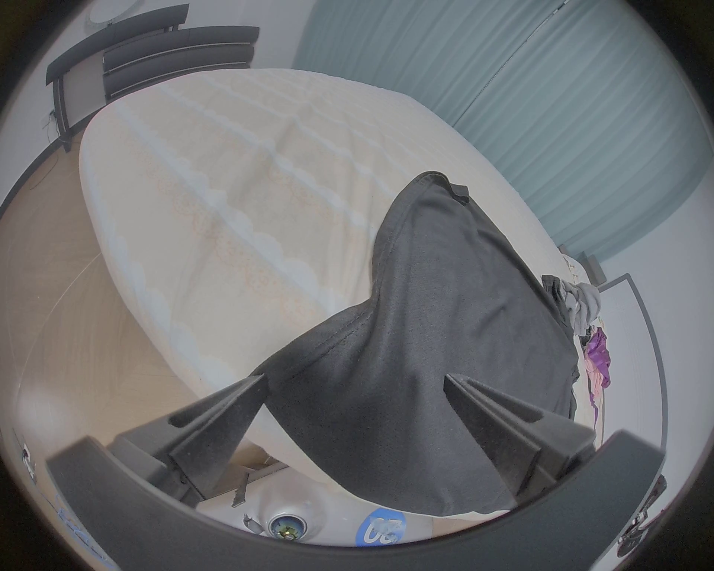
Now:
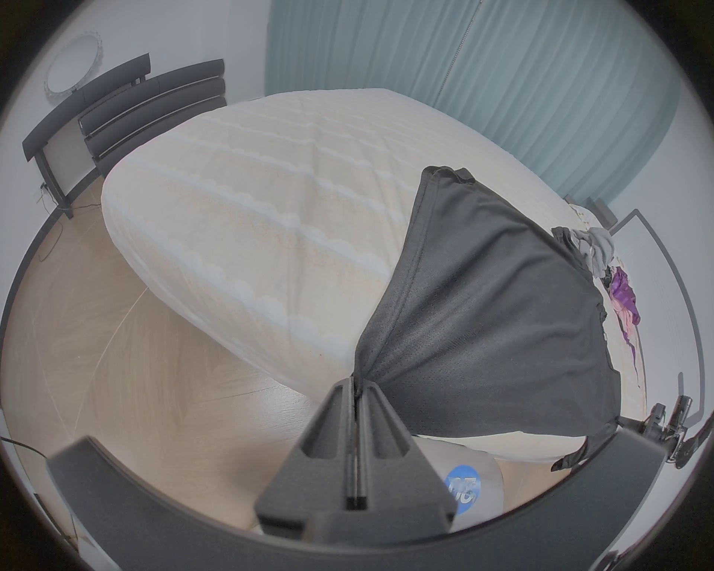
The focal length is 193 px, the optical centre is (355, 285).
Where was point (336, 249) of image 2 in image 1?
[257, 246]
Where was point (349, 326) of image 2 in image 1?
[236, 356]
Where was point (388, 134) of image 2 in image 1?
[389, 132]
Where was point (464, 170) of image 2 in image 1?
[464, 187]
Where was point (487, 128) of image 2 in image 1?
[500, 161]
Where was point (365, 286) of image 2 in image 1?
[276, 305]
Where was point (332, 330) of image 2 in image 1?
[214, 354]
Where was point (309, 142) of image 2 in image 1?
[292, 118]
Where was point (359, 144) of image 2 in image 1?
[350, 133]
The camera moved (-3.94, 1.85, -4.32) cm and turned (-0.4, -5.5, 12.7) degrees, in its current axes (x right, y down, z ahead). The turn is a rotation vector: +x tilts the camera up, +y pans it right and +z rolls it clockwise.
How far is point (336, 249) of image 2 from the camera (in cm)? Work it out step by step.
In image 1: (257, 246)
Lens distortion: too large to triangulate
Estimated depth ≈ 16.3 cm
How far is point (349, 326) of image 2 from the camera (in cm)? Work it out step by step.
In image 1: (236, 356)
Lens distortion: too large to triangulate
Estimated depth ≈ 13.6 cm
